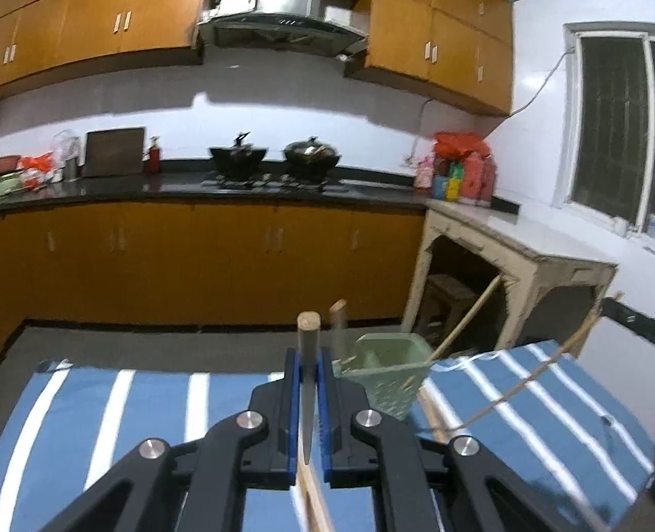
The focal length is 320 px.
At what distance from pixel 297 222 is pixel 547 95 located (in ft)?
5.823

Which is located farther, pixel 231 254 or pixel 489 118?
pixel 489 118

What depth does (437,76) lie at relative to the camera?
1.539 meters

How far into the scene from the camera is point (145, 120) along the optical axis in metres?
1.525

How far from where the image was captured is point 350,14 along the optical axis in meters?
1.573

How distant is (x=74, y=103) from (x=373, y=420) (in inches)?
90.18

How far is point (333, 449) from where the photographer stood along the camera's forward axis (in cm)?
7.0

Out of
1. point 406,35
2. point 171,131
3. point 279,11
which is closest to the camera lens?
point 279,11

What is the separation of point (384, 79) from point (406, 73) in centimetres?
21.5

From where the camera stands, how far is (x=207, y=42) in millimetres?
1392

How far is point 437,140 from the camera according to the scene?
203.1 cm

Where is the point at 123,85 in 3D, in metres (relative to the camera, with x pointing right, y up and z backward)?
(-1.216, 1.130, -1.393)

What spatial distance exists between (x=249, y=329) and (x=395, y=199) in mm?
1046

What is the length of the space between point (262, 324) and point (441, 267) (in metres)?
1.048

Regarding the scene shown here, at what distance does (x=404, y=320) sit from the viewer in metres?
1.806

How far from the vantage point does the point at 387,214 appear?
1572 millimetres

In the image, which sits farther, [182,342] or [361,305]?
[361,305]

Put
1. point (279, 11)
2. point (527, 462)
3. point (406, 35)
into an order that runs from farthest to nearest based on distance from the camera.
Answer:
point (406, 35)
point (279, 11)
point (527, 462)

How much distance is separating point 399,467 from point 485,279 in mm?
1783

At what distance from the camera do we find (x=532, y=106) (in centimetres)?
155.7

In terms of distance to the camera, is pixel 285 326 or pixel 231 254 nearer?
pixel 231 254

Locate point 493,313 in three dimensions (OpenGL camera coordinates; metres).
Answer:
(0.926, -0.252, -1.568)

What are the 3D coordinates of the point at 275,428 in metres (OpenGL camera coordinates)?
(-0.014, -0.044, -0.077)
